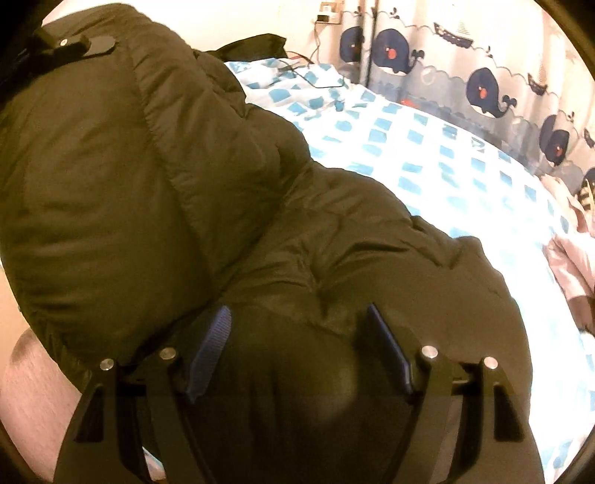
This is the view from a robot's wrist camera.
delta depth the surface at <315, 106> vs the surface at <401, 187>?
23.9 cm.
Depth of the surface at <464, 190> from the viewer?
44.2 cm.
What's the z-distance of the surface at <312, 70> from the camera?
67.1 cm.
